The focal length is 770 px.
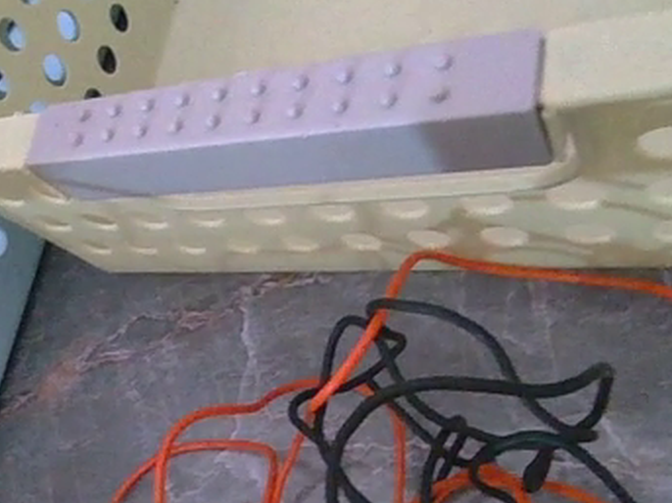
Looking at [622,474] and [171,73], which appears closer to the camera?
[622,474]

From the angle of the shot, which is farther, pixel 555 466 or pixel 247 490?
pixel 247 490

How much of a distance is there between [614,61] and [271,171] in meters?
0.046

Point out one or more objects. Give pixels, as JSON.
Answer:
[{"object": "cables", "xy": [465, 455]}]

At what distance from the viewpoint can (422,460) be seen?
0.519ft

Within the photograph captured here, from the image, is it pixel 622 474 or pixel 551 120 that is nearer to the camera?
pixel 551 120

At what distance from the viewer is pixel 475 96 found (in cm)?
9.0

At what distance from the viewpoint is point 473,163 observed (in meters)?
0.099

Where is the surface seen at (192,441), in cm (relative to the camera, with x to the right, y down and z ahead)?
(-3.5, 4.6, 18.1)

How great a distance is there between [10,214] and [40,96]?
1.53 inches

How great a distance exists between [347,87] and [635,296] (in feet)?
0.285

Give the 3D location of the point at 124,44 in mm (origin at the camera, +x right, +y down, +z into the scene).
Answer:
(-63, -62, 227)

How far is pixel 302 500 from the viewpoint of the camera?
165mm

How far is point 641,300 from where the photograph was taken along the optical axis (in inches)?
6.13

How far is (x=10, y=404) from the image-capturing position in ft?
0.695

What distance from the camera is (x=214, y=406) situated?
18.4cm

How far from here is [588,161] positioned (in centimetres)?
11.6

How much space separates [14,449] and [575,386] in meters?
0.150
